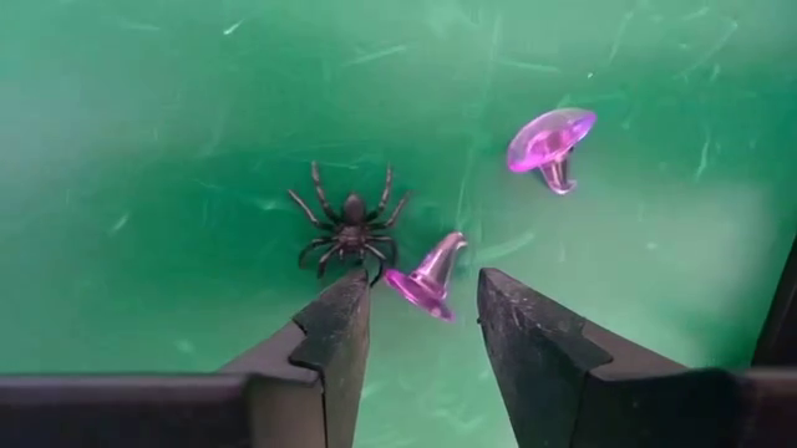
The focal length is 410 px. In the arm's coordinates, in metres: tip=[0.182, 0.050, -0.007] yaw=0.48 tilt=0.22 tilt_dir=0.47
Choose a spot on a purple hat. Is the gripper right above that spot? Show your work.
Purple hat: pixel (427, 274)
Going straight down, the gripper lands at: (437, 292)
Gap right in the picture ≈ -0.003 m
Gap up in the picture ≈ 0.006 m
Picture right, in the arm's axes = (cos(yaw), sin(yaw)) = (cos(0.48), sin(0.48)) = (0.887, 0.462)
Picture up, in the arm's axes = (-sin(yaw), cos(yaw)) = (-0.462, 0.887)
Move = gap right * picture right + gap up * picture up = -0.003 * (0.887, 0.462) + 0.006 * (-0.462, 0.887) = (-0.005, 0.004) m
New position = tip + move = (0.182, 0.050) + (-0.005, 0.004) = (0.177, 0.054) m
Distance to move = sqrt((-0.005)^2 + 0.004^2) = 0.006 m
Lined up (within 0.02 m)? 0.006 < 0.02, so yes
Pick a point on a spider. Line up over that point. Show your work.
Spider: pixel (346, 227)
Going straight down, the gripper lands at: (437, 292)
Gap right in the picture ≈ -0.023 m
Gap up in the picture ≈ 0.019 m
Picture right, in the arm's axes = (cos(yaw), sin(yaw)) = (cos(0.48), sin(0.48)) = (0.887, 0.462)
Picture up, in the arm's axes = (-sin(yaw), cos(yaw)) = (-0.462, 0.887)
Move = gap right * picture right + gap up * picture up = -0.023 * (0.887, 0.462) + 0.019 * (-0.462, 0.887) = (-0.029, 0.006) m
New position = tip + move = (0.182, 0.050) + (-0.029, 0.006) = (0.153, 0.056) m
Distance to move = sqrt((-0.029)^2 + 0.006^2) = 0.030 m
Lined up to begin with (within 0.02 m)? 0.030 >= 0.02, so no
